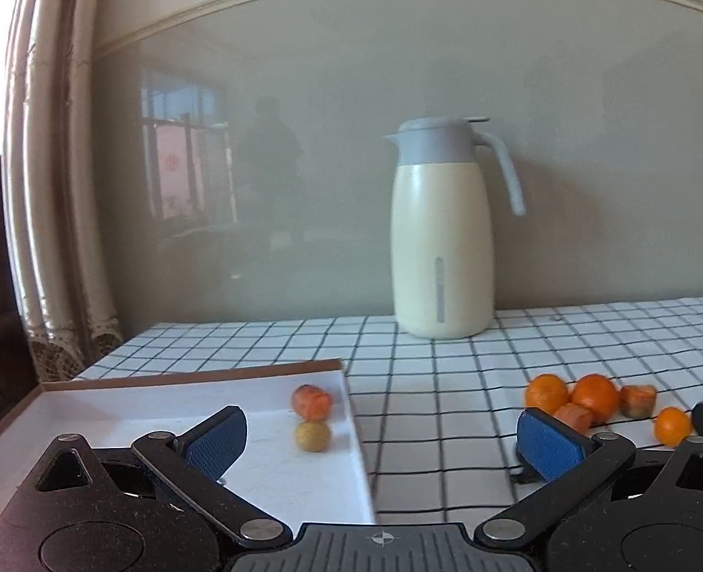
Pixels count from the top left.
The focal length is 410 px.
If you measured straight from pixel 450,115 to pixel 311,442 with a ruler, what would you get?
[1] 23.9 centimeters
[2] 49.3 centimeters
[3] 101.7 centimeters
[2]
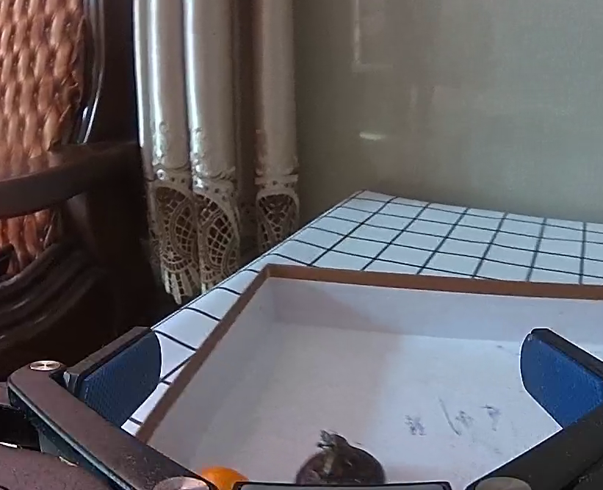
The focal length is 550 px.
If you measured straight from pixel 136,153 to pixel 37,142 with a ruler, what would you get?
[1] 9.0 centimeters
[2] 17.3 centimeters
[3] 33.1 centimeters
[2]
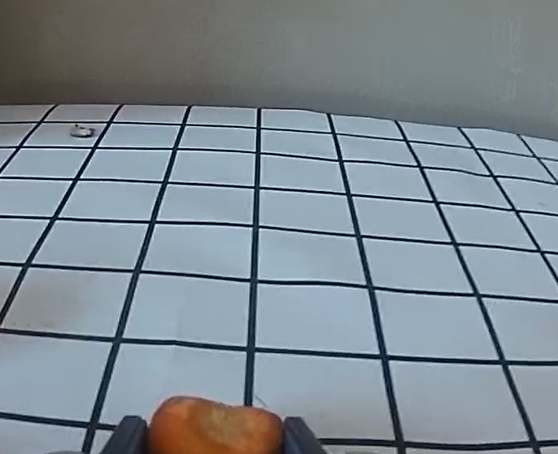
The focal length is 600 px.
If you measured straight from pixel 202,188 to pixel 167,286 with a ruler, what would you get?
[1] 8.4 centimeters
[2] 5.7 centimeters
[1]
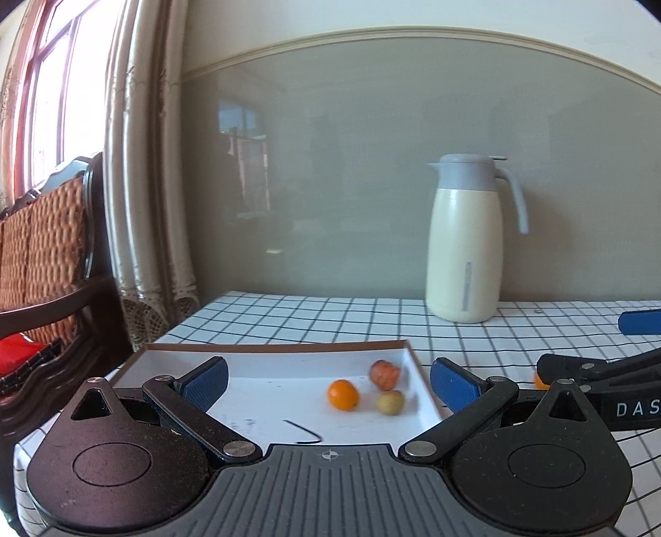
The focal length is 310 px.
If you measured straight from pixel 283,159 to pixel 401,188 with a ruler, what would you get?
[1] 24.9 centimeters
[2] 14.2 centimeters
[1]
